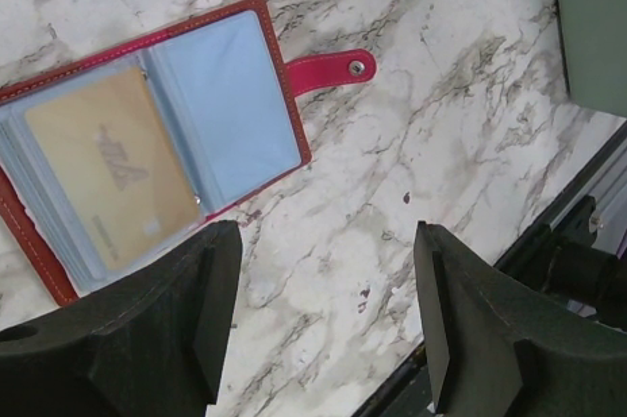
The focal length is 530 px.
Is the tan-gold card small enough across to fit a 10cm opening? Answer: yes
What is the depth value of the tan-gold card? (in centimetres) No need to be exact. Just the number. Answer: 24
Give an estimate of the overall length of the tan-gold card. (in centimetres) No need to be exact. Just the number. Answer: 9
